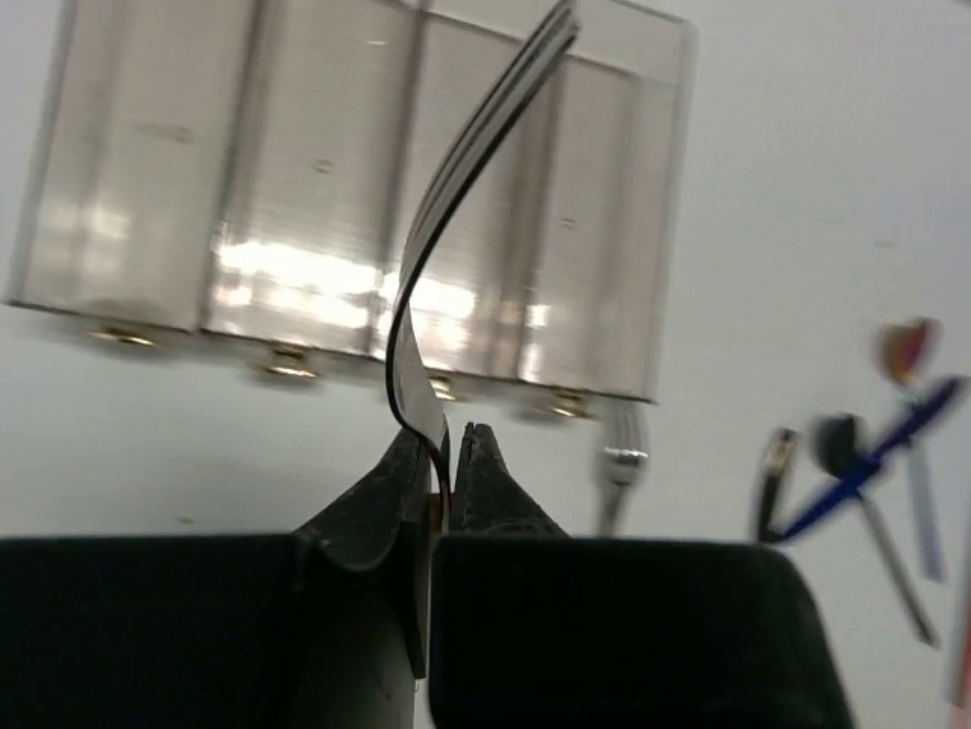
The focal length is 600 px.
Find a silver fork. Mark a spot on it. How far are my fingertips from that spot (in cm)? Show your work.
Where the fingertips would meet: at (452, 437), depth ≈ 14.9 cm
Silver fork: at (625, 444), depth ≈ 39.7 cm
Ahead = object depth - fingertip depth = 39.7 - 14.9 = 24.8 cm
Right of the fingertips ≈ 10.6 cm
Down from the fingertips ≈ 3.2 cm
Straight-line distance = √(ahead² + right² + down²) = √(24.8² + 10.6² + 3.2²) = 27.2 cm
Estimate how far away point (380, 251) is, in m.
0.356
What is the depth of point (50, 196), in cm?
31.3
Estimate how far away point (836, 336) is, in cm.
44.2
